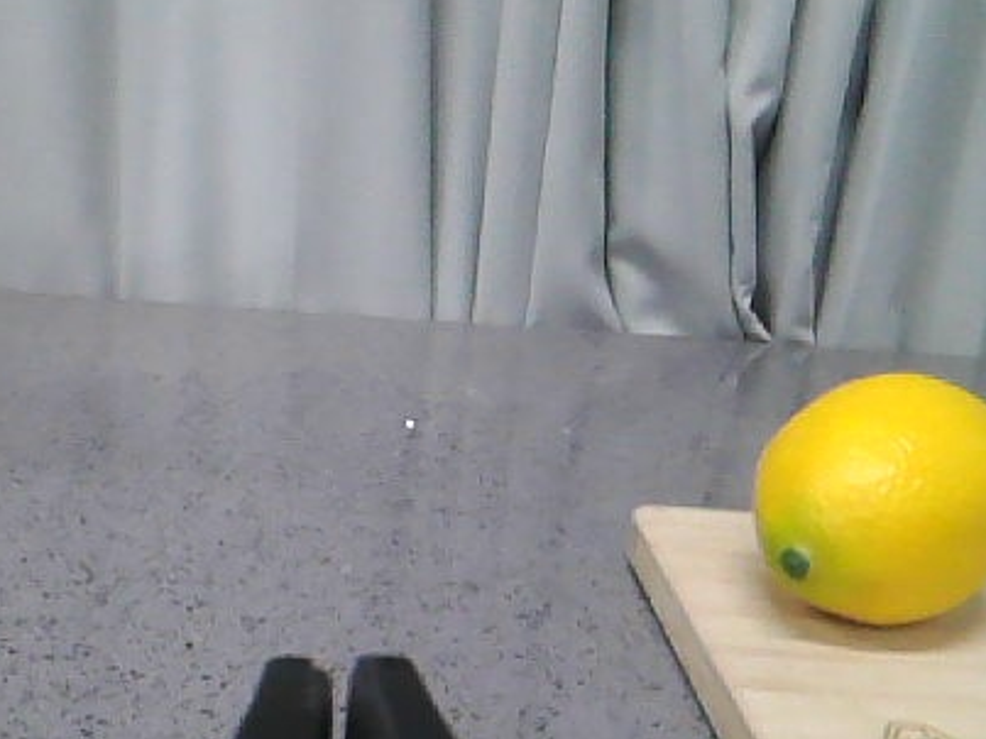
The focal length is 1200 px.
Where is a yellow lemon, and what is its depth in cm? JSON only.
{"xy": [891, 500], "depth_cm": 31.7}
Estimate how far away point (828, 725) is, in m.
0.294
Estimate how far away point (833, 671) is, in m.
0.320
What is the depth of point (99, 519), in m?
0.428
